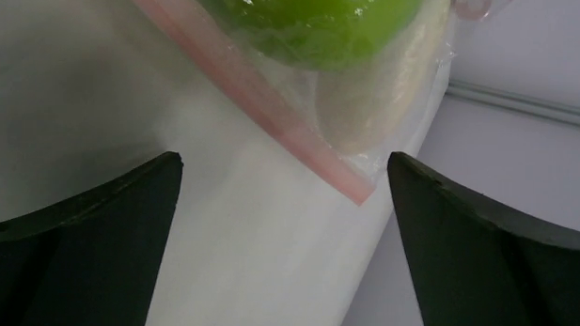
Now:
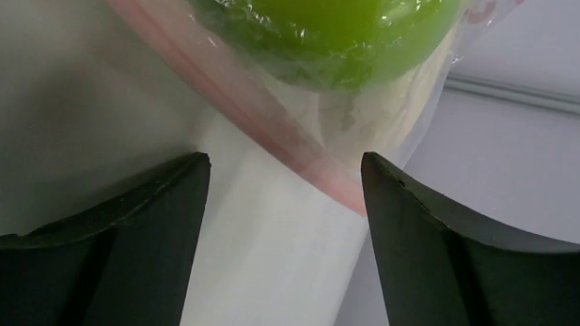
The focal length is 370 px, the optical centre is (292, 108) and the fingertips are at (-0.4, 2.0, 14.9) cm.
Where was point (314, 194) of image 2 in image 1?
[319, 183]
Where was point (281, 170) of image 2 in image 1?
[283, 156]
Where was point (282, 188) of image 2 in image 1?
[285, 175]
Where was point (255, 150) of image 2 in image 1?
[256, 135]
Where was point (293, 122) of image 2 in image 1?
[283, 100]
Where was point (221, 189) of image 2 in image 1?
[215, 178]
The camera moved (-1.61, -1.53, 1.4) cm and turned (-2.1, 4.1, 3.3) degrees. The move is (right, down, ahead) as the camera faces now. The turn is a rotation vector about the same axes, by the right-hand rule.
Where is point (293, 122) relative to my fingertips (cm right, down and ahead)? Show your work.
In image 1: (283, 100)
Lens distortion: small
Corrected for the turn = (283, 100) rotated by (2.1, -4.1, -3.3) degrees = (256, 88)
Disparity in x = 256 - 293 = -37 px
Pixels from centre = 256 - 292 = -36 px
Depth = (focal length * move right - pixels from centre * move ahead) / disparity = (370 * (-1.61) - (-36) * 1.4) / (-37) = (-595.7 - (-50.4)) / (-37) = -545.3 / (-37) = 14.7 cm
Right of the camera = (x - centre x) * depth / focal length = (293 - 292) * 14.7 / 370 = 0.0 cm
Down from the camera = (y - centre y) * depth / focal length = (122 - 108) * 14.7 / 370 = 0.6 cm
From the fingertips = (right, down, depth) - fingertips = (0.0, 0.6, 14.7) - (-0.4, 2.0, 14.9) = (0.4, -1.4, -0.2) cm
Would closing now pinch that exact spot? maybe
